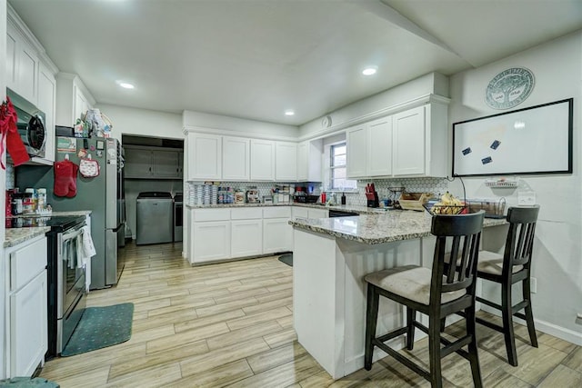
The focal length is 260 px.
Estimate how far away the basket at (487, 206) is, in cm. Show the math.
Edges: (468, 208), (506, 208)
Physical span ≈ 34.1 cm
Span in the image = 506 - 468 = 38 px
Depth = focal length * physical span / span in the image = 260 * 34.1 / 38 = 233.3 cm
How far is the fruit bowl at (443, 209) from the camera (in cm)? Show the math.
Edges: (424, 209), (468, 210)
Physical span ≈ 32.3 cm
Span in the image = sqrt((468 - 424)^2 + (210 - 209)^2) = 44 px
Depth = focal length * physical span / span in the image = 260 * 32.3 / 44 = 190.9 cm
